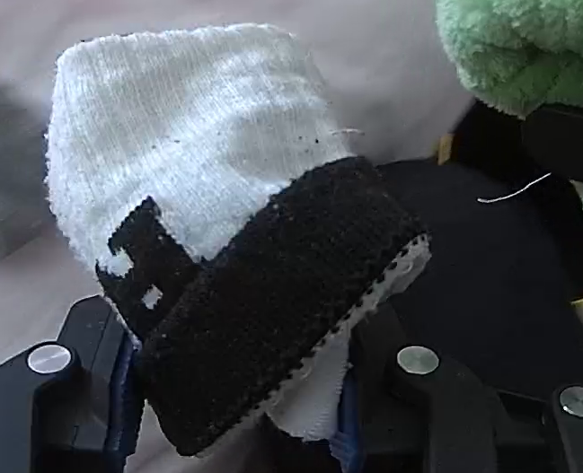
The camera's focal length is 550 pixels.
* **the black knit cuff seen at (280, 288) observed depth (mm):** 74
